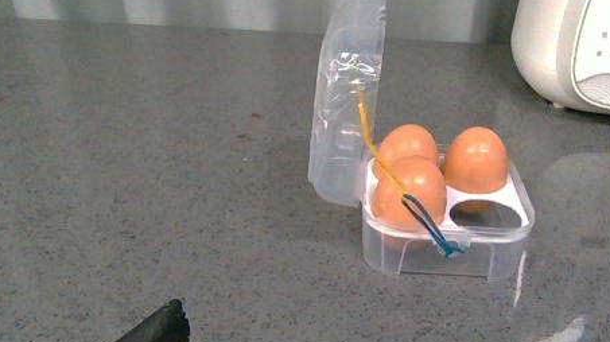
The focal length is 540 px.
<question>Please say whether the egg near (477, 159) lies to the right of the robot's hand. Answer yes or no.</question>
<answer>Yes.</answer>
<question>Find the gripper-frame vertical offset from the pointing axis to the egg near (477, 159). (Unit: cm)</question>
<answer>It's 6.6 cm down in the gripper's frame.</answer>
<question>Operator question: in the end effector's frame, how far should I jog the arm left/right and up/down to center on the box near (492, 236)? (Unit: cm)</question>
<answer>Move the gripper 6.5 cm right and 9.2 cm down.</answer>
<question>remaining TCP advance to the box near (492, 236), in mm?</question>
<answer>Approximately 170 mm.</answer>
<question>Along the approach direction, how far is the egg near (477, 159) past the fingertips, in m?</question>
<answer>I'd say 0.216 m.</answer>
